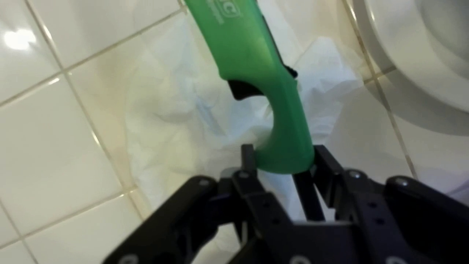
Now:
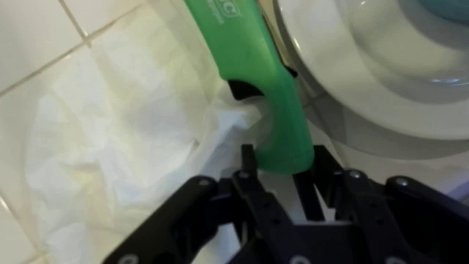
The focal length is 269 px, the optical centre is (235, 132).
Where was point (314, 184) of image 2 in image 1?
on the gripper
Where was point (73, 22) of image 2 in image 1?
out of view
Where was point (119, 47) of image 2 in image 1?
hidden
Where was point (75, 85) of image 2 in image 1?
[169, 47]
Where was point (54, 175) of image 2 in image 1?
[147, 122]
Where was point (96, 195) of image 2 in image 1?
[181, 142]
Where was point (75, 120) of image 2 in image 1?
[167, 77]
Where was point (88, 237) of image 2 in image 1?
[170, 177]
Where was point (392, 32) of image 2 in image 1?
[458, 19]
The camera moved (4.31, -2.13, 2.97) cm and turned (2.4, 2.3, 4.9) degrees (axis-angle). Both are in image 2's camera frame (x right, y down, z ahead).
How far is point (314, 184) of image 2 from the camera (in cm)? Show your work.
In image 1: it moves with the camera, so can't triangulate
Depth by eye ≈ 16.2 cm
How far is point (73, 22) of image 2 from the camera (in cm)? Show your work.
In image 1: out of view, so can't triangulate
Depth by eye ≈ 17.9 cm
